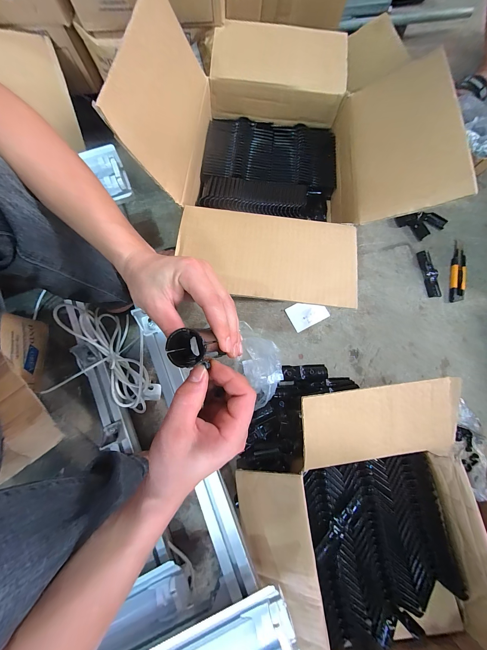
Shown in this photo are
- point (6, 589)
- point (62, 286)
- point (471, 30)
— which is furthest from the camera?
point (471, 30)

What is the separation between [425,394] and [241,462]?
37.2cm

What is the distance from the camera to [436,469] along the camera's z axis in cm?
46.2

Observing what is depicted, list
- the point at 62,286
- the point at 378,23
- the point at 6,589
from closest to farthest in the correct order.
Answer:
1. the point at 6,589
2. the point at 62,286
3. the point at 378,23

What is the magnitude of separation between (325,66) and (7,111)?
0.585 m

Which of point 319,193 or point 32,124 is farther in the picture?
point 319,193

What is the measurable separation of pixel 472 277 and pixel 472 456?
17.80 inches

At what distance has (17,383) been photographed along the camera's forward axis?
43.2 cm

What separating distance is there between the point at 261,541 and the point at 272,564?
0.033 metres

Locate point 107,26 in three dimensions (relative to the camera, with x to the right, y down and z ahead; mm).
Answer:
(-264, -581, 465)

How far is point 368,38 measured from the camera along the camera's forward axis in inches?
24.58

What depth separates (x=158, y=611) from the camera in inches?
15.14

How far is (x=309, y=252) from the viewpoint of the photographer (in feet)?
1.140

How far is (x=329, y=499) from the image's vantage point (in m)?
0.447

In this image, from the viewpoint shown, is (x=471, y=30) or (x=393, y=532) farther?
(x=471, y=30)

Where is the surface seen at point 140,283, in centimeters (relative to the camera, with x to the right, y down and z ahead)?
(-10.0, -4.0, 23.0)

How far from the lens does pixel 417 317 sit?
0.616 meters

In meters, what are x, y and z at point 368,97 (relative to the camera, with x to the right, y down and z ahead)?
(0.226, -0.413, 0.435)

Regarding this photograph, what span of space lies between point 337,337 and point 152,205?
0.633 metres

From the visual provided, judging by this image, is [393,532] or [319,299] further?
[393,532]

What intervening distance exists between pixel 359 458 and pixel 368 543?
6.81 inches

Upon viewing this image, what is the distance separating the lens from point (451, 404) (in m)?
0.401

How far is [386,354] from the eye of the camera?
0.586m
